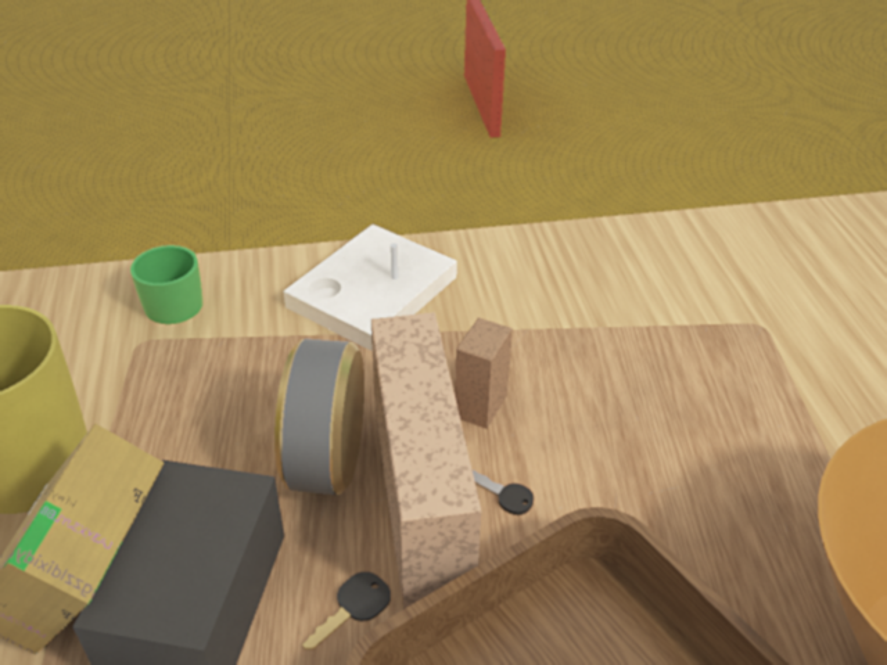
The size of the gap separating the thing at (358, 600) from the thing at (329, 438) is 0.044 m.
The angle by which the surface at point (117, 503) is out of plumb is 54°.
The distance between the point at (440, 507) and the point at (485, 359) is 0.124 m.
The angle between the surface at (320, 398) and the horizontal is 30°.
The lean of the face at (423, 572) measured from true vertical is 0°.
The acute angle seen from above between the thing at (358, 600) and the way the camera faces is 43°.
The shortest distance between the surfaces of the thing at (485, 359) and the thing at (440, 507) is 0.010 m.
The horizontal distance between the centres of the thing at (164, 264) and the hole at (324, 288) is 0.108 m.
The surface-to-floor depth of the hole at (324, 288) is 0.009 m.
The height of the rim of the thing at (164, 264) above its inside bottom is 0.034 m.
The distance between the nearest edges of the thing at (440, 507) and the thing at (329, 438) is 0.006 m.
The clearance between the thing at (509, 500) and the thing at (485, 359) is 0.035 m.
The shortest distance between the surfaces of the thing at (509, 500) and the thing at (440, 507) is 0.006 m.
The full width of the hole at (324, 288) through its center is 0.023 m.
